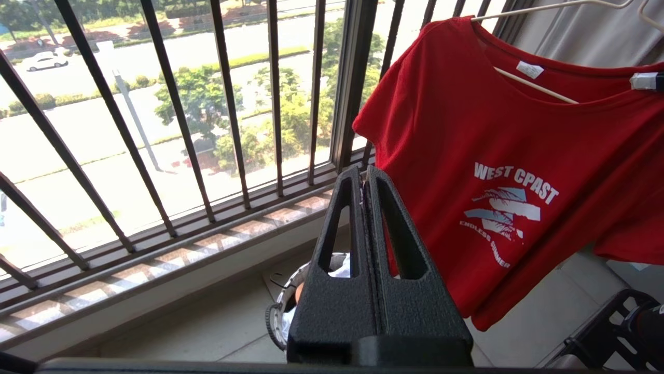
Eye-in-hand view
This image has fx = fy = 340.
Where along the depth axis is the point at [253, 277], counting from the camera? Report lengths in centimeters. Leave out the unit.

111.7

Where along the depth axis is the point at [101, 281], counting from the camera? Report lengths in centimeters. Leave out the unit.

84.1

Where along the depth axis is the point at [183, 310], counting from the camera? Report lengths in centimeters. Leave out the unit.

102.5

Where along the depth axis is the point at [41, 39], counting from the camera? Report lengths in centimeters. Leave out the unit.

53.0

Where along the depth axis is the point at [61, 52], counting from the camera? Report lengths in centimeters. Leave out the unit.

54.5

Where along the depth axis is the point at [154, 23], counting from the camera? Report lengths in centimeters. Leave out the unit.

58.7

